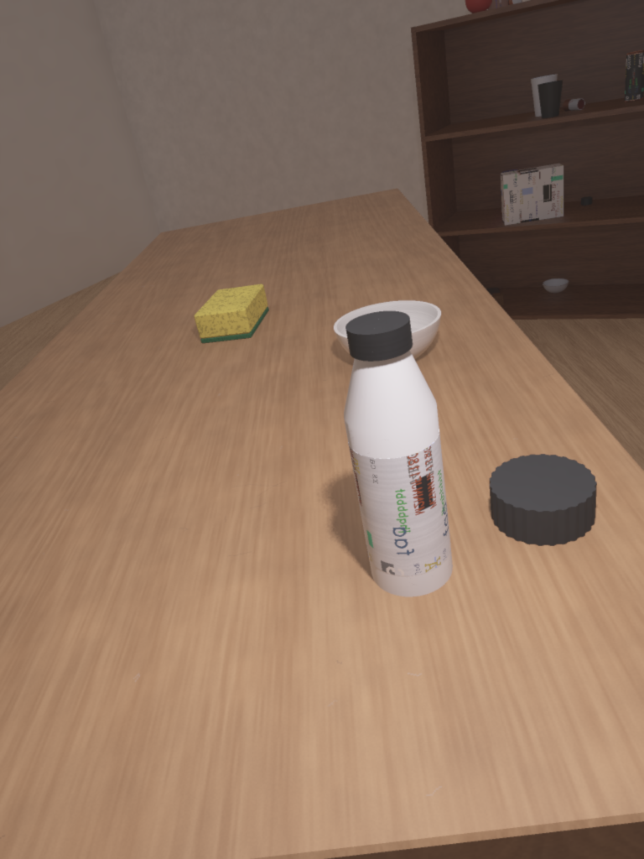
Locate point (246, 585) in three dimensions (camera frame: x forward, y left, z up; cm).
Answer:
(37.6, 4.4, -9.2)

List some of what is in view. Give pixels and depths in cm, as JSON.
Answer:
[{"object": "cap", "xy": [542, 499], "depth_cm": 35.9}]

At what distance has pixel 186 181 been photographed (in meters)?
4.318

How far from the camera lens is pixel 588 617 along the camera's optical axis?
1.022 feet

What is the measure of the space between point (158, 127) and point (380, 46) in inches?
63.27

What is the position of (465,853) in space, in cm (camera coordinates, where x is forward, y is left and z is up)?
(23.8, -5.4, -15.9)

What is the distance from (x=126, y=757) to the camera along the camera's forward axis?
0.288m

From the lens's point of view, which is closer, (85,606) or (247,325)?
(85,606)

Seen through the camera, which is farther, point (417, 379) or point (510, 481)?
point (510, 481)

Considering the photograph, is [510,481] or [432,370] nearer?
[510,481]

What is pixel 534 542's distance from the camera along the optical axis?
1.190 feet

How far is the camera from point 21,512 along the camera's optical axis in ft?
1.629

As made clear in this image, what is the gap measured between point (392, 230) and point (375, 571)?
90.6 centimetres

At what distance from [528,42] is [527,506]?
231.8 cm

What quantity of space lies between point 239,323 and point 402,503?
488mm

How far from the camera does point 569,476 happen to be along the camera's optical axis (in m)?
0.373

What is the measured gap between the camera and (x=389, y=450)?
301 millimetres

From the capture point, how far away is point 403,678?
11.79 inches
